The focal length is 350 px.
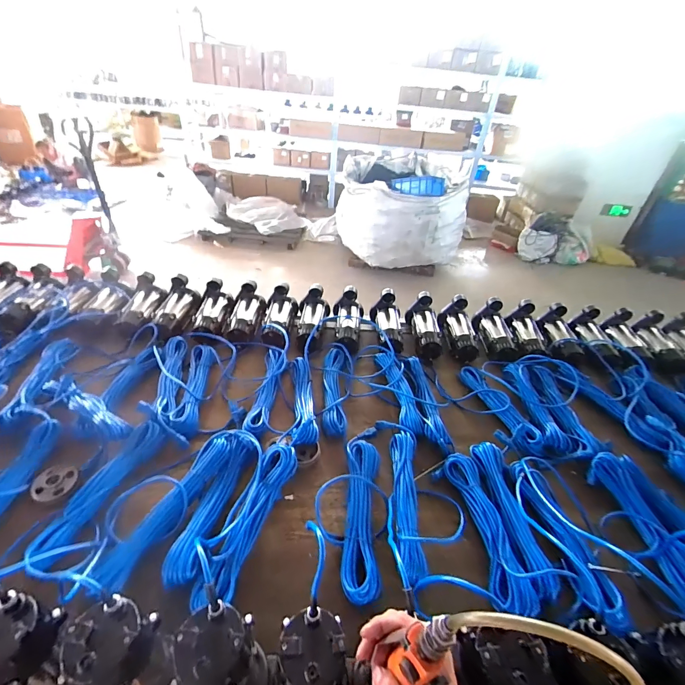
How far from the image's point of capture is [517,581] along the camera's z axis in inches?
27.99

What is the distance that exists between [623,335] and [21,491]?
7.228 feet

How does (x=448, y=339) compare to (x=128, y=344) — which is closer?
(x=128, y=344)

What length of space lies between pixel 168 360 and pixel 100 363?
0.875ft

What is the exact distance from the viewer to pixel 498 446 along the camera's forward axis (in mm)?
998

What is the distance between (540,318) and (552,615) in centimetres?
116.2

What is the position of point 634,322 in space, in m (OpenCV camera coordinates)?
(1.341, -0.094, 1.601)

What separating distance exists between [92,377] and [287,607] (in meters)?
0.869

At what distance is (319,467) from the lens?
2.982ft

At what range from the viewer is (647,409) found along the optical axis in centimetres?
124.1

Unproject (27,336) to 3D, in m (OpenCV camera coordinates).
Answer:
(-1.038, -0.021, 1.149)

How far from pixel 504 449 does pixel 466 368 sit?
33.9cm

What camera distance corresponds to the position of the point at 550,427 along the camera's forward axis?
1081 millimetres

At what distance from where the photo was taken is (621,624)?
682 millimetres

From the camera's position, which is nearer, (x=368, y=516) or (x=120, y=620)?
(x=120, y=620)

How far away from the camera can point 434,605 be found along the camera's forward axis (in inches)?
26.86

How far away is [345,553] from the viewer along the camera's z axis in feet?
2.422

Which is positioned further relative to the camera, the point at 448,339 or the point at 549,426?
the point at 448,339

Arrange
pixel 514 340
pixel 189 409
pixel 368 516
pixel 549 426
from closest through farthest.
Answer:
pixel 368 516
pixel 189 409
pixel 549 426
pixel 514 340

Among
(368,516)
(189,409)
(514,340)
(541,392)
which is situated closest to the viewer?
(368,516)

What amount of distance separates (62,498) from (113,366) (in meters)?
0.424

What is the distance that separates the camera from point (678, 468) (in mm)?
1029

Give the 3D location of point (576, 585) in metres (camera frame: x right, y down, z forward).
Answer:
(0.484, 0.503, 0.722)
